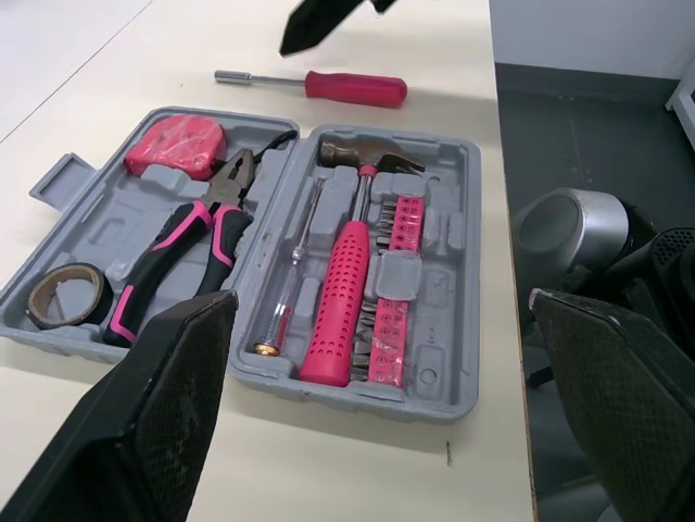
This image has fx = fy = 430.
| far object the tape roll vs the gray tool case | The gray tool case |
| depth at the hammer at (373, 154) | 292 millimeters |
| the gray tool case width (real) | 129 millimeters |
